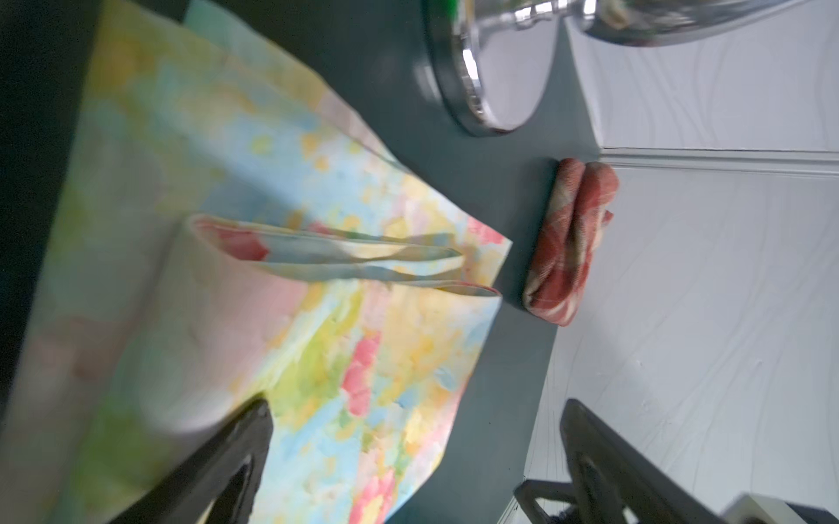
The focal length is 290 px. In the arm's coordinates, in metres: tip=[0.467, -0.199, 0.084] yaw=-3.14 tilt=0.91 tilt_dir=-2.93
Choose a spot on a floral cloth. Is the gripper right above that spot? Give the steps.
Floral cloth: pixel (202, 133)
Where the gripper would land: (331, 361)
Gap right in the image ≈ -0.027 m
Gap up in the image ≈ 0.082 m
Image right, in the arm's axes = (cos(yaw), sin(yaw)) = (cos(-3.14), sin(-3.14)) = (-1.000, -0.002)
Image up, in the arm's axes = (-sin(yaw), cos(yaw)) = (0.002, -1.000)
Move = gap right × image right + gap up × image up = -0.027 × (-1.000, -0.002) + 0.082 × (0.002, -1.000) = (0.027, -0.082) m
New position = tip + move = (0.467, -0.199) + (0.027, -0.082) = (0.494, -0.281) m
Length of the move = √(0.027² + (-0.082)²) = 0.086 m
Lined up (within 0.02 m)? 0.086 ≥ 0.02, so no
